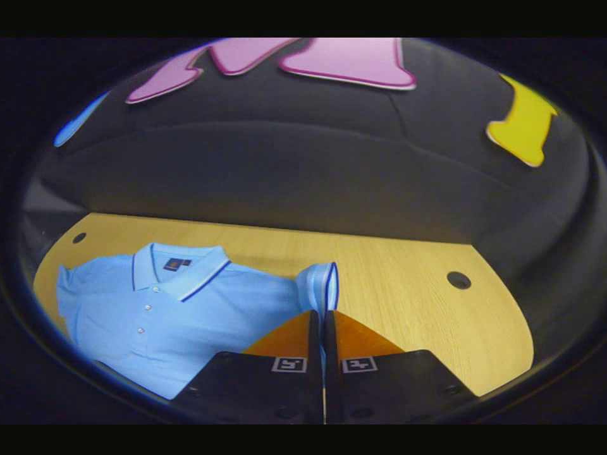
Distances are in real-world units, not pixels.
d(the point at (360, 124), the point at (375, 217)) - 19.9 cm
distance between the point at (308, 199) and the point at (470, 217) - 36.8 cm
the point at (375, 217) depth (from camera) - 33.5 cm
the point at (333, 321) distance from lens - 11.6 cm
viewer distance to the point at (308, 199) - 31.4 cm
